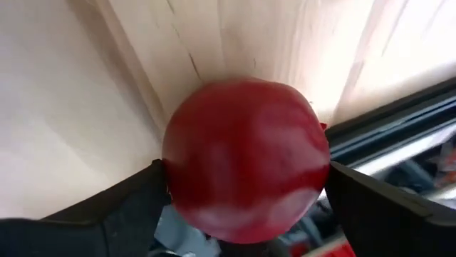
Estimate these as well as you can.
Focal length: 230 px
Euclidean distance, fingertips → the red apple in inches? A rough figure will do. 1
